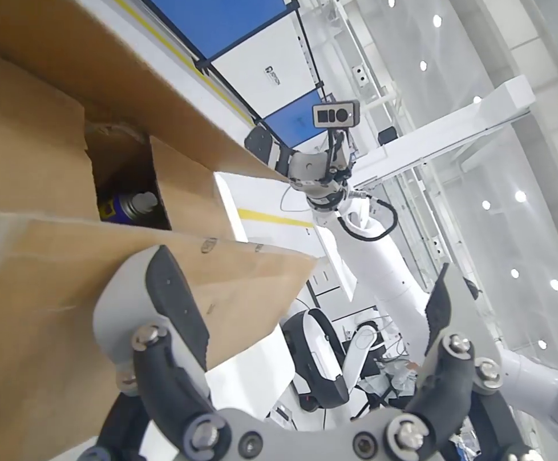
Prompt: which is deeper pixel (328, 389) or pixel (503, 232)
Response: pixel (503, 232)

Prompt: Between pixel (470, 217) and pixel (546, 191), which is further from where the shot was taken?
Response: pixel (470, 217)

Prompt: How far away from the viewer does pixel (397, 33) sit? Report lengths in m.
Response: about 7.70 metres

